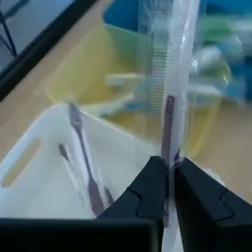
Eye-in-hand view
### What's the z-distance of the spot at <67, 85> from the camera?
327 millimetres

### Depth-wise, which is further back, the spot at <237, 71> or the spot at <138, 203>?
the spot at <237, 71>

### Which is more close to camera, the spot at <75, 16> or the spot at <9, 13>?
the spot at <75, 16>

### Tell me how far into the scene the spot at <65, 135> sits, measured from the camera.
276 millimetres

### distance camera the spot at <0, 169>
241 millimetres

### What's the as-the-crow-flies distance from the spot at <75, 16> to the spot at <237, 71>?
286 millimetres

